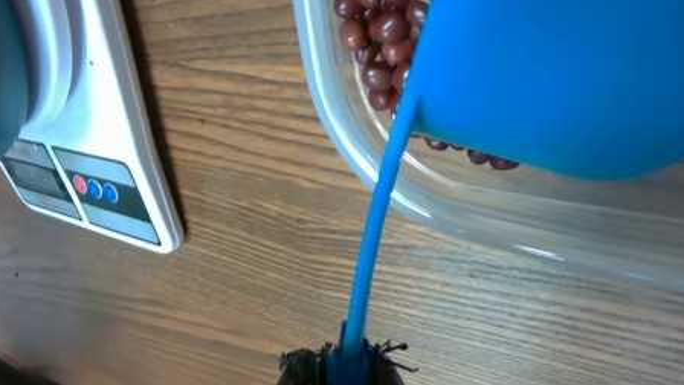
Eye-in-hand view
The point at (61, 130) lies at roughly 27.3 centimeters from the camera.
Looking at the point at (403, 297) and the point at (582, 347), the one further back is the point at (403, 297).
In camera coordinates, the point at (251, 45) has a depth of 21.1 centimeters.
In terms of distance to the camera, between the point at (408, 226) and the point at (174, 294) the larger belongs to the point at (174, 294).
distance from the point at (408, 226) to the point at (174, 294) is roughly 19.1 centimeters
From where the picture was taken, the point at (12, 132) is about 23.3 centimeters away.
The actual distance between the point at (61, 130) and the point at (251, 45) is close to 13.3 centimeters.
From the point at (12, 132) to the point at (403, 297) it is 19.7 centimeters.
